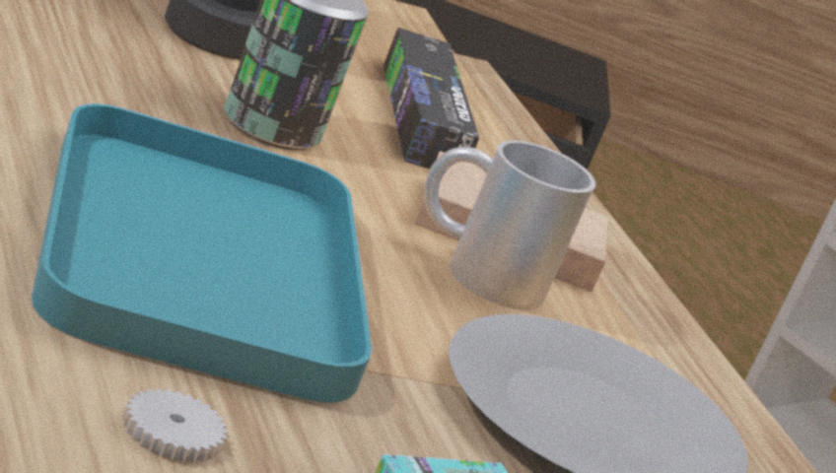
> is the camera less than 80 cm away from the mug seen at x=513, y=220
a: Yes
b: No
b
> distance from camera to the tray seen at x=204, y=255?
a: 181.3 cm
b: 465.3 cm
c: 113.2 cm
d: 290.5 cm
c
> Give the depth of the gear seen at x=174, y=426 relative to the camera.
a: 94.2 cm
b: 181.5 cm
a
